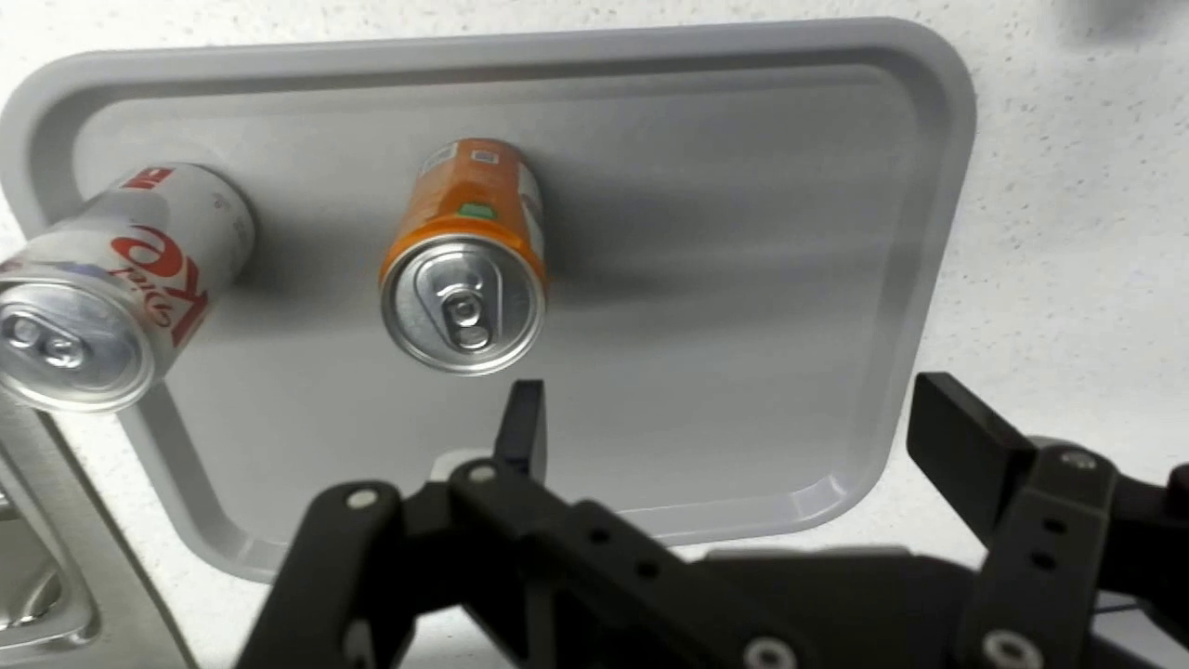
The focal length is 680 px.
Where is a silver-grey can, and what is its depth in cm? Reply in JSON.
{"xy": [113, 282], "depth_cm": 21.2}
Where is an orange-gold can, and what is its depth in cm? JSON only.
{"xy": [464, 263], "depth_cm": 21.6}
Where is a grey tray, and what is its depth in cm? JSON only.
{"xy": [749, 150], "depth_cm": 31.5}
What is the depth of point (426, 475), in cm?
39.6
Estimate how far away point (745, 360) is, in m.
0.378
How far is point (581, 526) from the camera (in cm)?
9.2
